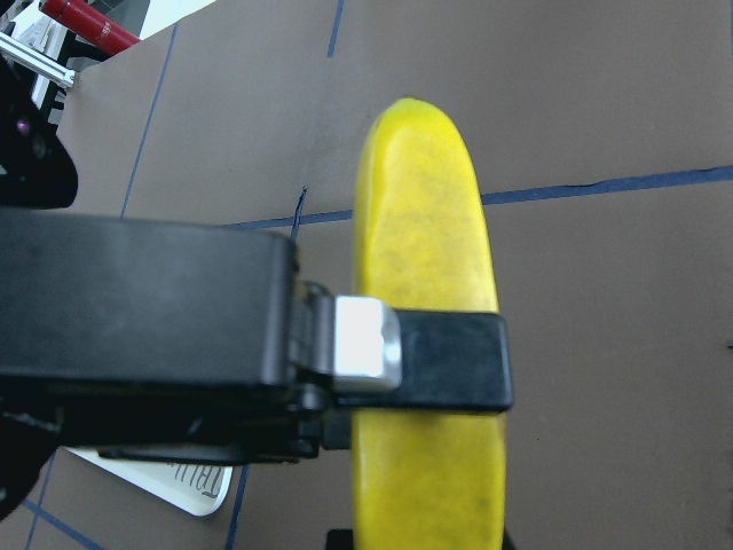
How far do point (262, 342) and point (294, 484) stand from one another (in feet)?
1.420

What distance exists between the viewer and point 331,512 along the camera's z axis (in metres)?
0.444

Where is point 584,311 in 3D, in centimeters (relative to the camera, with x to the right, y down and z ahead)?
(15.0, 2.6, 36.7)

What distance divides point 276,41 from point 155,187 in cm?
28.1

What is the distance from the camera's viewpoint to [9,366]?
0.253 feet

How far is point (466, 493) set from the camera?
10.7cm

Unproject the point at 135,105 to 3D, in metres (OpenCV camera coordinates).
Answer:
(-0.404, -0.291, 0.920)

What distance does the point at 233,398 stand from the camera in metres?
0.088

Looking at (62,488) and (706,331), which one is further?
(62,488)

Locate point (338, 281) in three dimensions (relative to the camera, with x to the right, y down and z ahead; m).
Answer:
(-0.029, 0.008, 0.514)

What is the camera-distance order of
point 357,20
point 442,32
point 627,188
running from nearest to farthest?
point 627,188
point 442,32
point 357,20

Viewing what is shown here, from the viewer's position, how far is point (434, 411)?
0.101 metres

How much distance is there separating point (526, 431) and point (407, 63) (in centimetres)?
37.6

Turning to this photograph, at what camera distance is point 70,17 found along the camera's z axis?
42.37 inches

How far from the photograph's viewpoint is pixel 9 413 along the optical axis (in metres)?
0.098

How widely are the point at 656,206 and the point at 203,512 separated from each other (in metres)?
0.486

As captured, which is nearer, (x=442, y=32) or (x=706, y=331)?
(x=706, y=331)

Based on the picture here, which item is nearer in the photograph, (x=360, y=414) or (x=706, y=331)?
(x=360, y=414)

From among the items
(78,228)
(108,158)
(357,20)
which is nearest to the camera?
(78,228)

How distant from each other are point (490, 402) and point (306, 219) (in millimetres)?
483

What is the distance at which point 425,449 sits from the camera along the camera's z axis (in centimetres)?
10.9

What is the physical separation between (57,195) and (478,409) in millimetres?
143

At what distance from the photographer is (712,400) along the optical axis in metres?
0.308
